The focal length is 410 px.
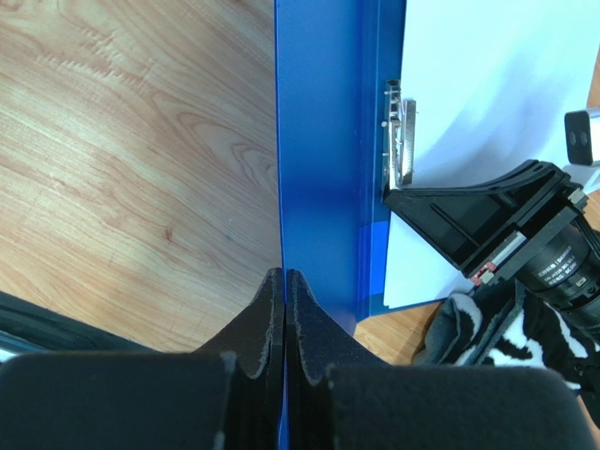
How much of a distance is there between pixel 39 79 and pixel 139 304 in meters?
0.164

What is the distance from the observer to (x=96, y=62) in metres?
0.248

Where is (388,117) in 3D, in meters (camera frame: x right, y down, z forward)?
(0.069, -0.084, 0.321)

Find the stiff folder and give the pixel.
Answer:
[323, 140]

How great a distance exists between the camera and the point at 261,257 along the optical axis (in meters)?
0.328

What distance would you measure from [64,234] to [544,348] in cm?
44.9

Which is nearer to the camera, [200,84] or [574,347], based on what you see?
[200,84]

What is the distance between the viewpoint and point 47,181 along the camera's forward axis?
0.841 ft

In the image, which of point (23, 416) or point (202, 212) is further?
point (202, 212)

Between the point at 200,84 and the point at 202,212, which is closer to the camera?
the point at 200,84

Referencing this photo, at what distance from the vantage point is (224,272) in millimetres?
319

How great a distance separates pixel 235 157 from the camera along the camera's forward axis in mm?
296

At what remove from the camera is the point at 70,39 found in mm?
240

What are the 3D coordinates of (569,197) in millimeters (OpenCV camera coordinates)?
(185, -19, 283)

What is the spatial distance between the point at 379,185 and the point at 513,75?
157 mm

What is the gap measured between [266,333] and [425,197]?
0.270 m

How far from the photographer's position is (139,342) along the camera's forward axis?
1.017ft

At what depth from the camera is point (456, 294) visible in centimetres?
40.3
